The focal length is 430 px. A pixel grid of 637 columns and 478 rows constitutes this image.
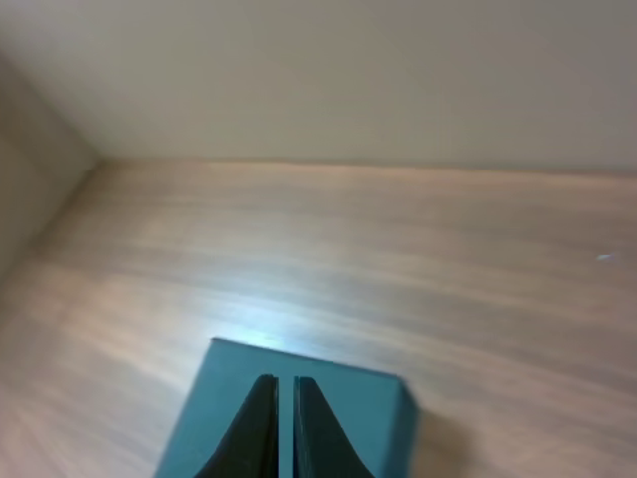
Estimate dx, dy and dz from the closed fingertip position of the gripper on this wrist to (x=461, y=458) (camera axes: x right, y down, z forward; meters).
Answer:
(0.130, 0.155, 0.285)

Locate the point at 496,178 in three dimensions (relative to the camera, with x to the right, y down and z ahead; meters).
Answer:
(0.214, -0.073, 0.536)

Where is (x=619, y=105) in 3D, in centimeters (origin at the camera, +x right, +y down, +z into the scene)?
(28.4, -12.7, 42.7)

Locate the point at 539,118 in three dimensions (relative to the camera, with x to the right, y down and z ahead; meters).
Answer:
(0.233, -0.127, 0.471)

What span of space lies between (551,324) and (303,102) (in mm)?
394

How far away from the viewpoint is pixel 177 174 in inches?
31.71

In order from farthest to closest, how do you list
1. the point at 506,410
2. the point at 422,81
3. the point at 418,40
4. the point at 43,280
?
the point at 43,280
the point at 422,81
the point at 418,40
the point at 506,410

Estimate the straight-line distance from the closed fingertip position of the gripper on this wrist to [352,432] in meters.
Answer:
0.277

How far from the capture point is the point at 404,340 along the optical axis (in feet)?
1.507

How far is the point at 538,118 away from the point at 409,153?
6.35 inches

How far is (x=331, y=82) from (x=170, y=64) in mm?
257

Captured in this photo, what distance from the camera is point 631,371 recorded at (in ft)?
1.231

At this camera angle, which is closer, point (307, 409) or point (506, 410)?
point (307, 409)

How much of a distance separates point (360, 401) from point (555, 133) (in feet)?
1.153

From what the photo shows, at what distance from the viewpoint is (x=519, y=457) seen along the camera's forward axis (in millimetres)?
366

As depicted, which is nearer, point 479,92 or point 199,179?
point 479,92

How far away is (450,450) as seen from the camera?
0.385 meters

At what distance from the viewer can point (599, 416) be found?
364mm

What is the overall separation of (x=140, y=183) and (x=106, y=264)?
194 mm

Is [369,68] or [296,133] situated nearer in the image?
[369,68]

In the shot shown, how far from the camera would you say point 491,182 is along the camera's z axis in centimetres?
53.6

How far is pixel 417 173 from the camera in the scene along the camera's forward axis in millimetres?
588

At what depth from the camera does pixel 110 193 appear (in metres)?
0.862

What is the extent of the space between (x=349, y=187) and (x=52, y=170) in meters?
0.686

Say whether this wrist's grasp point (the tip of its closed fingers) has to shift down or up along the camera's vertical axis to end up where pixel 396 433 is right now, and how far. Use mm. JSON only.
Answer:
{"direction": "down", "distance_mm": 118}

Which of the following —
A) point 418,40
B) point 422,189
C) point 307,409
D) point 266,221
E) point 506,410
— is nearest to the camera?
point 307,409

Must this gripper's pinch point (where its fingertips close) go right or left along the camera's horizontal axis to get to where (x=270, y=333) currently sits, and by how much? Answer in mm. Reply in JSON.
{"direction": "left", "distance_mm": 52}
